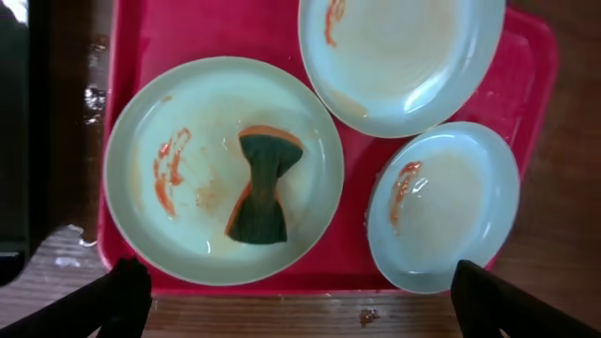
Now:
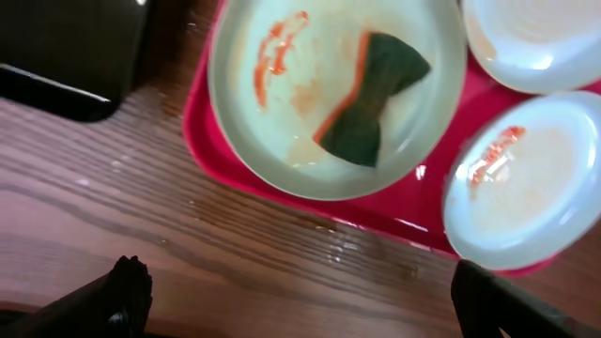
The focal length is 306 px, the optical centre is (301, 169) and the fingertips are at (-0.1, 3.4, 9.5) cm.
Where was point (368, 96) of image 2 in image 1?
[257, 187]
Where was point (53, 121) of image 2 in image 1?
out of view
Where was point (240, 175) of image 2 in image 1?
[170, 280]
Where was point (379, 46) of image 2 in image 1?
[250, 147]
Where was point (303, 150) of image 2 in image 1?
[222, 241]
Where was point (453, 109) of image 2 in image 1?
[343, 170]
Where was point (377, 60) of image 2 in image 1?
[252, 158]
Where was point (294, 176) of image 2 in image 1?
[221, 266]
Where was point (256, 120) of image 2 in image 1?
[170, 228]
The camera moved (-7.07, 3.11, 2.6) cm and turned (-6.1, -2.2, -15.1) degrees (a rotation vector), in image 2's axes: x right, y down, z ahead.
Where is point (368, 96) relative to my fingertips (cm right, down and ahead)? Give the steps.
Same point in image 1: (257, 187)
Lens distortion: small
With the camera's turn undone = (257, 187) rotated by (6.1, 2.2, 15.1) degrees = (270, 144)
Shift in x = 270 − 368 = -98 px
Pixels from centre = 270 − 301 = -31 px
Depth = (focal length × move right − pixels from centre × move ahead) / shift = (306 × (-7.07) − (-31) × 2.6) / (-98) = (-2163.42 − (-80.6)) / (-98) = -2082.82 / (-98) = 21.3 cm
Right of the camera = (x − centre x) × depth / focal length = (368 − 301) × 21.3 / 306 = 4.7 cm
Down from the camera = (y − centre y) × depth / focal length = (96 − 169) × 21.3 / 306 = -5.1 cm
Offset = (right, down, depth) − fingertips = (4.7, -5.1, 21.3) − (-0.1, 3.4, 9.5) = (4.8, -8.5, 11.8) cm
Would the fingertips close on that exact spot? no
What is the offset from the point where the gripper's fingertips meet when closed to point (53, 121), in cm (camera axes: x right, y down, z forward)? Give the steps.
Same point in image 1: out of view, so can't triangulate
Depth by eye ≈ 21.7 cm
Right of the camera ≈ -17.8 cm
Down from the camera ≈ -3.5 cm
Offset = (right, down, depth) − fingertips = (-17.8, -3.5, 21.7) − (-0.1, 3.4, 9.5) = (-17.7, -6.9, 12.2) cm
Would the fingertips close on that exact spot? no
